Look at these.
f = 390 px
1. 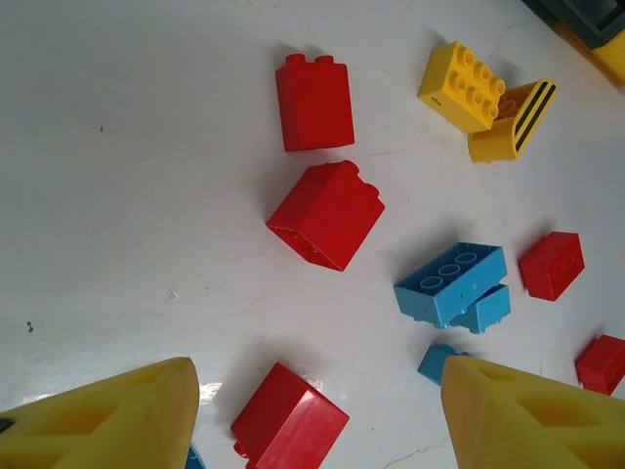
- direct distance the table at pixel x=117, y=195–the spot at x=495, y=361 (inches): 10.9
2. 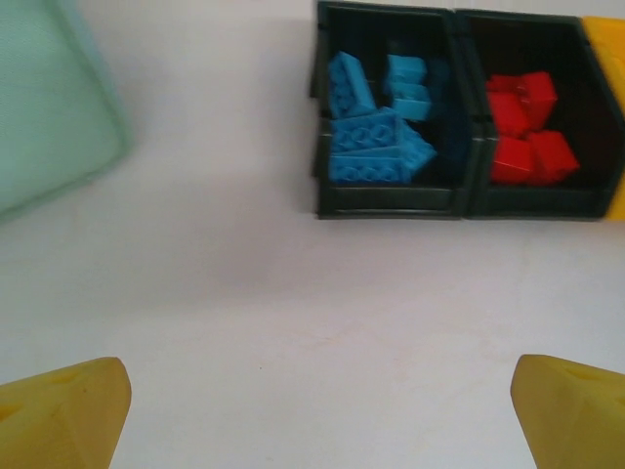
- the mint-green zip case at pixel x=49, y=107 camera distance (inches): 9.6
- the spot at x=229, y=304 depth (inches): 11.3
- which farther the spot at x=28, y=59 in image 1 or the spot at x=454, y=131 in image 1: spot at x=454, y=131 in image 1
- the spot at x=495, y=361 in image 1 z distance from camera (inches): 11.3
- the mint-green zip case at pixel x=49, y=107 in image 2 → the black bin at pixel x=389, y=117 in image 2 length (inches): 9.6
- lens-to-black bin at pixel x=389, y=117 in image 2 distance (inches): 12.5
